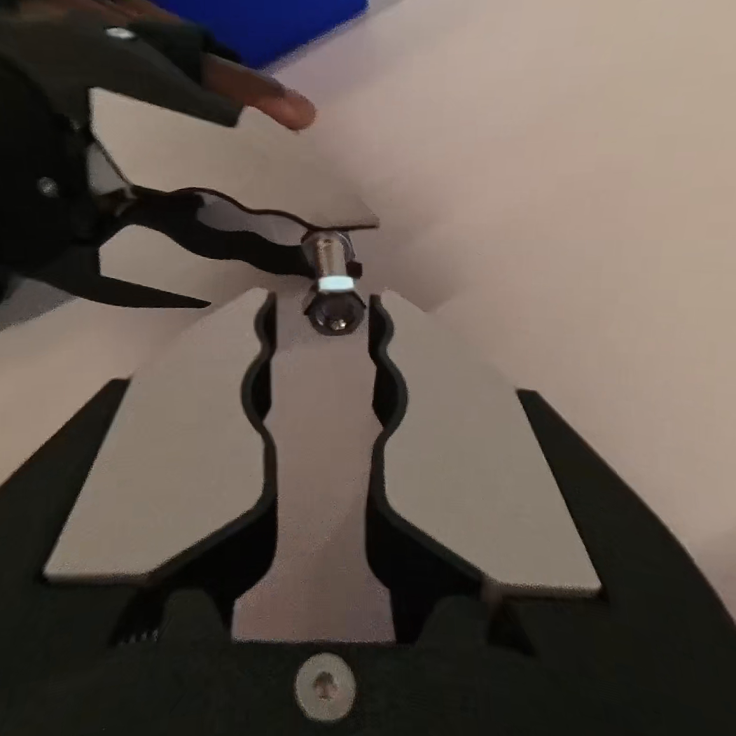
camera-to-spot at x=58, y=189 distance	0.146 metres
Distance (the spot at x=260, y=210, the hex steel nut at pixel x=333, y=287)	0.039 metres
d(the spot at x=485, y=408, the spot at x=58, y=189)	0.143 metres
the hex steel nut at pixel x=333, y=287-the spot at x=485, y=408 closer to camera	the spot at x=485, y=408
